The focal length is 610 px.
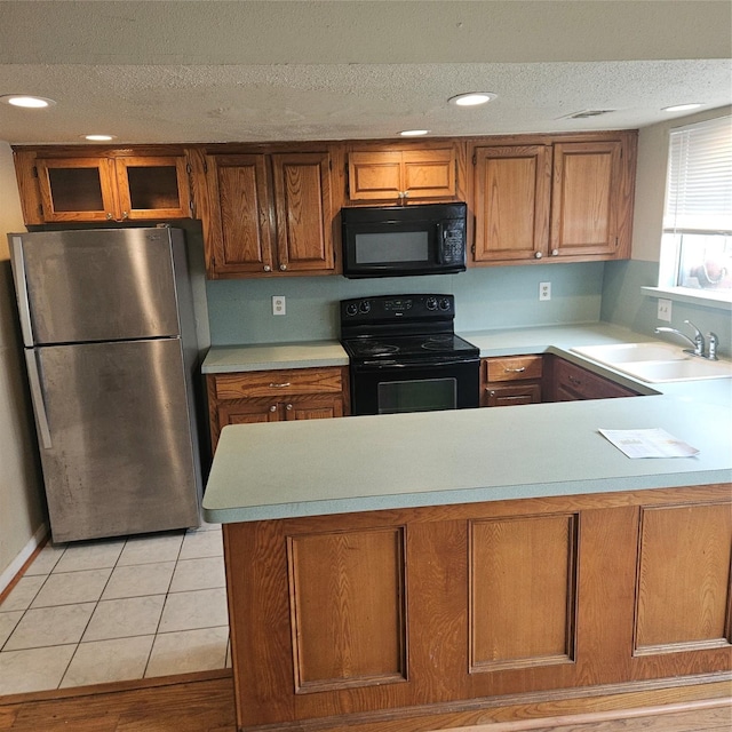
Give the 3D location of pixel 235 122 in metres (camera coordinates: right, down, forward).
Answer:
(-0.57, -1.06, 2.68)

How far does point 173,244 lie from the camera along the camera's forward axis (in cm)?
302

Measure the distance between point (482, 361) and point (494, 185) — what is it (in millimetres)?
1015

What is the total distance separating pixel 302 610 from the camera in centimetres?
173

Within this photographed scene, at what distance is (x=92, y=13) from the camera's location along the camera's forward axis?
65.6 inches

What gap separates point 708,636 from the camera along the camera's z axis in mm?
1896

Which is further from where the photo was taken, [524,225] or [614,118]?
[524,225]

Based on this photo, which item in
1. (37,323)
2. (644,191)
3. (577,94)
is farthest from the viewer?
(644,191)

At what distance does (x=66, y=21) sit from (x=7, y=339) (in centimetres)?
178

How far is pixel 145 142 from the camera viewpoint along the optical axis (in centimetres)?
317

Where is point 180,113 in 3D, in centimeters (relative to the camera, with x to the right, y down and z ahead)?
(-73, -99, 240)

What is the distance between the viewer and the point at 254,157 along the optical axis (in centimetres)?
332

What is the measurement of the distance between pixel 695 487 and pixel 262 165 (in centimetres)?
262

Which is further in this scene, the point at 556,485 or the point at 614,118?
the point at 614,118

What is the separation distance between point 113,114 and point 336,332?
1862mm

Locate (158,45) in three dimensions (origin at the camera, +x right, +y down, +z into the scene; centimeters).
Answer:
(-57, -89, 169)

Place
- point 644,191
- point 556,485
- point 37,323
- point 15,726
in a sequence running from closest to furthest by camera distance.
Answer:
1. point 556,485
2. point 15,726
3. point 37,323
4. point 644,191

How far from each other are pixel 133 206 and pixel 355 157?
124 centimetres

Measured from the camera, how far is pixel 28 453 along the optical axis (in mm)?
3127

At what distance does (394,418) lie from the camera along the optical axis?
2158mm

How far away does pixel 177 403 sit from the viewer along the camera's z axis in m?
3.09

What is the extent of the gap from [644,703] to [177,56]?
235cm

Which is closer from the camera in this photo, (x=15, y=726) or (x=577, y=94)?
(x=15, y=726)
